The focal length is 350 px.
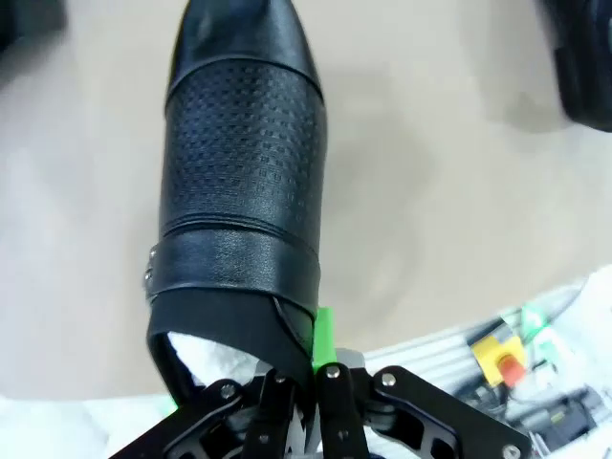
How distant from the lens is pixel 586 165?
10.82 inches

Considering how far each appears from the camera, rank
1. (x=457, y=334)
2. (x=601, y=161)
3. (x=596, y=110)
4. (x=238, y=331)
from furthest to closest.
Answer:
(x=457, y=334)
(x=601, y=161)
(x=596, y=110)
(x=238, y=331)

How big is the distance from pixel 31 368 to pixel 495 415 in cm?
80.1

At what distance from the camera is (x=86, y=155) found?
0.255 metres

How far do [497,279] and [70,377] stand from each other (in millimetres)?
520

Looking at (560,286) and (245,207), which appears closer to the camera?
(245,207)

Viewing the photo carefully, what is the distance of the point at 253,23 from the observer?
129 millimetres

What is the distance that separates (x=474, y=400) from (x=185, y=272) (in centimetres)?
61.8

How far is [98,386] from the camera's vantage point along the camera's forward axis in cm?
35.0

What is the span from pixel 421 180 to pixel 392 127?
51 millimetres

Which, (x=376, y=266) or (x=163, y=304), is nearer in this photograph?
(x=163, y=304)

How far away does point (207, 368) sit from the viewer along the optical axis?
12.3 cm

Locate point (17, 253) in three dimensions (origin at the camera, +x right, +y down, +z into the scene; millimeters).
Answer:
(-319, 20, 284)

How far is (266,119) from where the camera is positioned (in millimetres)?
124

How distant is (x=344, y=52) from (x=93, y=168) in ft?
0.758

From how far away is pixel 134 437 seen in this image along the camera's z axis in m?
0.469

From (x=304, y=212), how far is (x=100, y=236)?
244 mm

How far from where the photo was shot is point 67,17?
0.206 metres

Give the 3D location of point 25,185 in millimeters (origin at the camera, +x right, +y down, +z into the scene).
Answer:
(-280, -50, 259)

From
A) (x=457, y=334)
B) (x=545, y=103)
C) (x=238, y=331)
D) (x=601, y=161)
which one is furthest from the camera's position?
(x=457, y=334)

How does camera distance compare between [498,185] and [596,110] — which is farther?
[498,185]

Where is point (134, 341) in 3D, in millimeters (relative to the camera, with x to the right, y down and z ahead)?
(-185, 113, 325)

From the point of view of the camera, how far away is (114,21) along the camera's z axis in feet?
0.701
